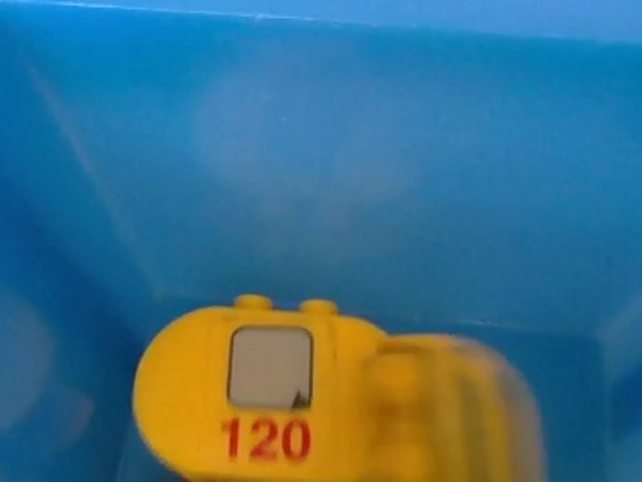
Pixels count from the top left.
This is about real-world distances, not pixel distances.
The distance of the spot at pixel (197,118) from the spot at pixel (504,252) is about 7 cm.
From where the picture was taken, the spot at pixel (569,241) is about 15 cm away.
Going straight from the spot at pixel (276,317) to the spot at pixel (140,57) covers 7 cm.
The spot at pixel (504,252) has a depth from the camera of 15 cm.
